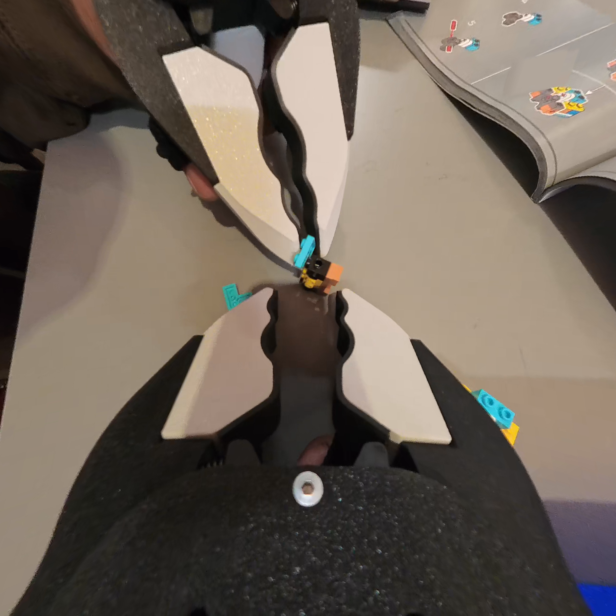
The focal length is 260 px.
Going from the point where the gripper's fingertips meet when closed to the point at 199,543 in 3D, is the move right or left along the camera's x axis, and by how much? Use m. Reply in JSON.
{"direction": "left", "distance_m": 0.018}

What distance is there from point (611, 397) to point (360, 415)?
0.526ft

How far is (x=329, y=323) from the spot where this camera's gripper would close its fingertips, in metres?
0.02

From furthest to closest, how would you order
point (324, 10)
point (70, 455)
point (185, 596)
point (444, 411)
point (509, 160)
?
point (509, 160), point (70, 455), point (324, 10), point (444, 411), point (185, 596)

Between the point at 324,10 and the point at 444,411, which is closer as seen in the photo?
the point at 444,411

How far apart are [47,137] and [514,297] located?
0.34m

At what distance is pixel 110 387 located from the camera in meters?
0.15

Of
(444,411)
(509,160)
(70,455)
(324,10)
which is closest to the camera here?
(444,411)

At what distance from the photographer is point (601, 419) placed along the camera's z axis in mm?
133

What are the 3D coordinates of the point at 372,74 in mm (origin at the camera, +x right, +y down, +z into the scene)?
(48, -174, 193)

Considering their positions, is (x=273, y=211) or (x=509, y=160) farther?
(x=509, y=160)

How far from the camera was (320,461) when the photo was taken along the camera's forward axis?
0.13 m

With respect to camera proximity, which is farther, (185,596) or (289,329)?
(289,329)

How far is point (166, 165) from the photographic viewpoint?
18.2 centimetres

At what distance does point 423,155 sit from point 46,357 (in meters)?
0.27

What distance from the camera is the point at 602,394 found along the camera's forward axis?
135 mm

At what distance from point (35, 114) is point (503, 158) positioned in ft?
1.04

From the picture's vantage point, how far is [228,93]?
0.10 meters

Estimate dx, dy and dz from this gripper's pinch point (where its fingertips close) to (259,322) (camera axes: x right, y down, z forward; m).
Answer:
(-0.019, 0.014, -0.044)

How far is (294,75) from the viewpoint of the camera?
102mm

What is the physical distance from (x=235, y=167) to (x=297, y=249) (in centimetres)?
4.4

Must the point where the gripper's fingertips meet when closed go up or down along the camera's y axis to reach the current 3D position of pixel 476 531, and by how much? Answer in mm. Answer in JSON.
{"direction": "down", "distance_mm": 47}

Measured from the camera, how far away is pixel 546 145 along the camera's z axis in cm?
14.7

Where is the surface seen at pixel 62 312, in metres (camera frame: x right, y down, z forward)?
(-0.152, 0.003, 0.160)

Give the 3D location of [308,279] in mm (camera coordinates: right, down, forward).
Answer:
(0, -15, 131)

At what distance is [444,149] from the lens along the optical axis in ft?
0.57

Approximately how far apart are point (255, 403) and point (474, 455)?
0.05 meters
